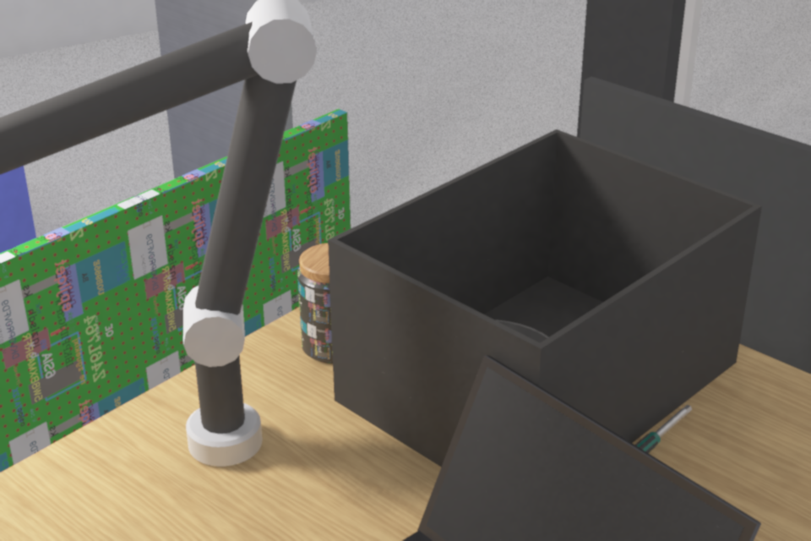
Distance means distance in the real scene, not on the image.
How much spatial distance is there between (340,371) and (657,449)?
371 mm

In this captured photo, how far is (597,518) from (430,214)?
472 mm

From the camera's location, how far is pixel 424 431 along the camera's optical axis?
1383 mm

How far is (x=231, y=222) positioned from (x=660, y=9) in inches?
71.83

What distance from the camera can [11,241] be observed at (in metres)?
2.388

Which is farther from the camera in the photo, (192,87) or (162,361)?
(162,361)

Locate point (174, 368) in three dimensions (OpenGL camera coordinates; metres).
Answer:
(-0.343, -0.146, -1.862)

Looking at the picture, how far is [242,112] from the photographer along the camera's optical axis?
1.204 m

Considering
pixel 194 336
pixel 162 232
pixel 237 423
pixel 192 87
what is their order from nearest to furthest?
1. pixel 192 87
2. pixel 194 336
3. pixel 237 423
4. pixel 162 232

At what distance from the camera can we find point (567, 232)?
166.7 centimetres

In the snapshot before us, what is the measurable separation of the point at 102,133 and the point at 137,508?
41.8cm

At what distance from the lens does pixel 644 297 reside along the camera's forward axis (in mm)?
1314

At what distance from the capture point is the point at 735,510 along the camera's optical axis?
3.447ft

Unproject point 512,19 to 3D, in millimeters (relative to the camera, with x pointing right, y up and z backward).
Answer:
(422, 989, -4961)

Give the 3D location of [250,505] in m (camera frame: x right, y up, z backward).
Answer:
(-0.165, -0.250, -1.334)

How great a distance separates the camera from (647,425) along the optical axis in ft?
4.704

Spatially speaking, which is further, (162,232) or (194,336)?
(162,232)

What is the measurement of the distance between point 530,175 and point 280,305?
0.557 meters

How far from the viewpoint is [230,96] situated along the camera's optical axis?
296.9 centimetres

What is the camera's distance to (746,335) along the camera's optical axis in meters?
1.999

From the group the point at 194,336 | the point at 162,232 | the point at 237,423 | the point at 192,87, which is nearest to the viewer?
the point at 192,87

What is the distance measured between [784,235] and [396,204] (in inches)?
73.69

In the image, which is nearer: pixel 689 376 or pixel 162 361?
pixel 689 376
